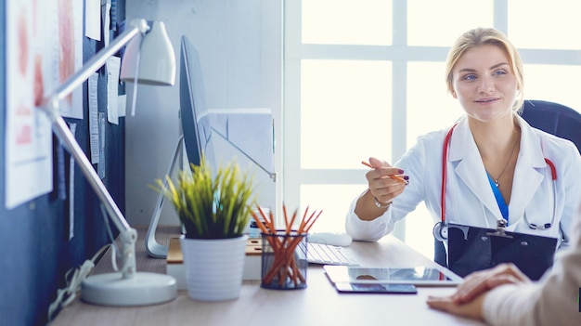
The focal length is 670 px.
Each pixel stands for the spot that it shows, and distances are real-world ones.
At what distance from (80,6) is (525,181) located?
1323mm

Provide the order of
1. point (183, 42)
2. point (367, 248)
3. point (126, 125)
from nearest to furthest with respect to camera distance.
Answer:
1. point (183, 42)
2. point (367, 248)
3. point (126, 125)

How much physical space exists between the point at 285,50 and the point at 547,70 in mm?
1042

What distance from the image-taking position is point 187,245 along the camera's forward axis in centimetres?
100

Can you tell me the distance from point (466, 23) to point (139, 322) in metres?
2.07

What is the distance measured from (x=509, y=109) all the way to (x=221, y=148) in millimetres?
903

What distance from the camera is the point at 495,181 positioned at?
2.02m

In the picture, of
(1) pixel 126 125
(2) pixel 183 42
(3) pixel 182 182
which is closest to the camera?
(3) pixel 182 182

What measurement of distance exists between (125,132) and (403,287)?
141 cm

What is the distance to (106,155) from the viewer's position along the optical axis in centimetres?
173

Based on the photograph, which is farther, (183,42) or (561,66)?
(561,66)

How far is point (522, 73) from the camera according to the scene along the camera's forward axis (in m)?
2.08

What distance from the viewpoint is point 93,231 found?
1470 millimetres

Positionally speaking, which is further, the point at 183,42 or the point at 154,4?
the point at 154,4

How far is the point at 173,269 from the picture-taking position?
1097 millimetres

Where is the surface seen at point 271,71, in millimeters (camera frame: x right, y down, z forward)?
(-67, -322, 2352)

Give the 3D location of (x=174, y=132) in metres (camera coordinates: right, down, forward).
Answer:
(-0.40, -0.11, 2.32)

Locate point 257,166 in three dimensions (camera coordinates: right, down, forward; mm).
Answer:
(-103, 12, 2086)

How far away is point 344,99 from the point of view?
2582mm

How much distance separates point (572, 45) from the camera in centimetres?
266

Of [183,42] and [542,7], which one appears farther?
[542,7]

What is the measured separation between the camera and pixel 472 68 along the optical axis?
2037 mm

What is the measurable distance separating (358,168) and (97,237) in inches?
49.9
